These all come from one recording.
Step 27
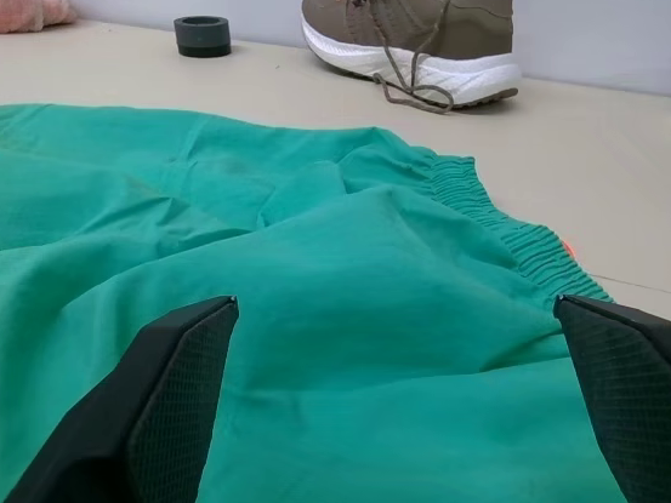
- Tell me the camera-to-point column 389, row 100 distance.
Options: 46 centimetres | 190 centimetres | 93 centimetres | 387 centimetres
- 46 centimetres
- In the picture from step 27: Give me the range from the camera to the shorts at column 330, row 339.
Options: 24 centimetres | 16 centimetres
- 16 centimetres
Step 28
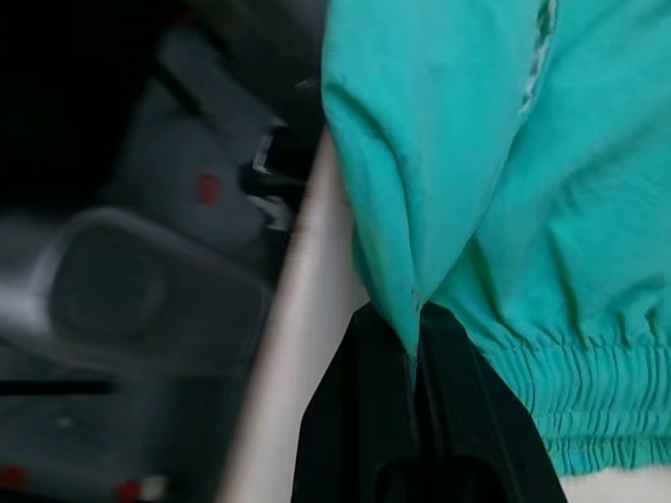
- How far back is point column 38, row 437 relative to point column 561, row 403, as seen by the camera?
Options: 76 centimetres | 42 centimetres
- 76 centimetres
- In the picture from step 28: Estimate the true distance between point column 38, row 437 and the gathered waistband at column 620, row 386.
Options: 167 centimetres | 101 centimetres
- 101 centimetres
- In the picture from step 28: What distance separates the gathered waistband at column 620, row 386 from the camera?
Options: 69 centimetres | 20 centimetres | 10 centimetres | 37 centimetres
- 10 centimetres
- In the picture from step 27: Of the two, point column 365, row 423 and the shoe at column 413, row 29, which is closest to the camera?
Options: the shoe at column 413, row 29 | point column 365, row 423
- point column 365, row 423
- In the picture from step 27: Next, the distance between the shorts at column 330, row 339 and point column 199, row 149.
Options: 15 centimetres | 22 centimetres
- 22 centimetres
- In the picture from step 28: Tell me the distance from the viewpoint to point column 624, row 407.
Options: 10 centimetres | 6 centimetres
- 10 centimetres
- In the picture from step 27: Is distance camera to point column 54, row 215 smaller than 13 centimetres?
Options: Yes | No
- No
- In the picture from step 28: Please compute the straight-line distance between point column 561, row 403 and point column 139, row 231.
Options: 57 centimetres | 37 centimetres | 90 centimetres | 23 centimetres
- 23 centimetres
